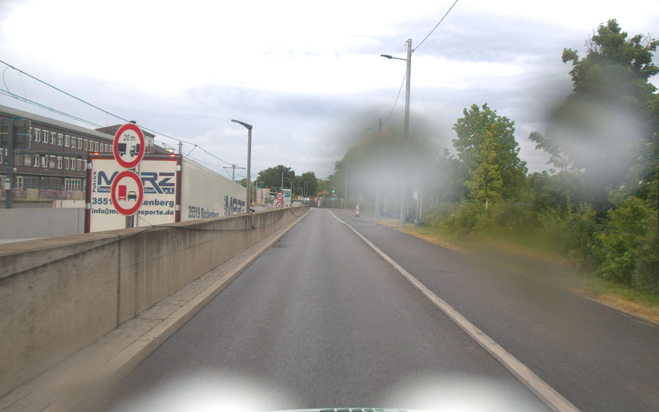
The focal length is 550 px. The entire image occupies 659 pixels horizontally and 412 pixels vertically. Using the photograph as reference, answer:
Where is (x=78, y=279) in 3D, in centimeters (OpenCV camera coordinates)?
(-231, 66, 498)

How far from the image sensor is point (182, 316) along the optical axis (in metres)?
6.85

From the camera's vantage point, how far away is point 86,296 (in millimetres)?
5123

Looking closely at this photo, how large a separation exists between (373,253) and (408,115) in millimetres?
18442

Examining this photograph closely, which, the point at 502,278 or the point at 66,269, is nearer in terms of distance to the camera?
the point at 66,269

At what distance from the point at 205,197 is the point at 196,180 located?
123 centimetres

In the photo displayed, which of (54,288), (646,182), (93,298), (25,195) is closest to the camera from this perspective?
(54,288)

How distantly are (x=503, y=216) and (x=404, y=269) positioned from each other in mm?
10166

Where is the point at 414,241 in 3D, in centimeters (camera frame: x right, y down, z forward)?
(310, 146, 2168)

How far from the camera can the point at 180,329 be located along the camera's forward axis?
6.55 meters

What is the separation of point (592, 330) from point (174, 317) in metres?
5.03

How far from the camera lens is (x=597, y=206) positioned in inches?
649

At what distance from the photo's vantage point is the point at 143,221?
1459 centimetres

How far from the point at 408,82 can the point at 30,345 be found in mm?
31357

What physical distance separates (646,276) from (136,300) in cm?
845

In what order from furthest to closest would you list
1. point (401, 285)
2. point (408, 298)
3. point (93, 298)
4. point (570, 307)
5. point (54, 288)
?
point (401, 285) > point (408, 298) > point (570, 307) > point (93, 298) > point (54, 288)

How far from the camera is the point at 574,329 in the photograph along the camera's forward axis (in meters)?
6.59

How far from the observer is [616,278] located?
12.4 meters

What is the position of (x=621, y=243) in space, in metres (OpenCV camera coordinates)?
(5.96, 0.80, 11.54)

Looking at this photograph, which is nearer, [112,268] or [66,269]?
[66,269]

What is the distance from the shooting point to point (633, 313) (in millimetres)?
7670

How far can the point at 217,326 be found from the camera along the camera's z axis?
6.78m

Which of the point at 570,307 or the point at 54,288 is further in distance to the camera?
the point at 570,307
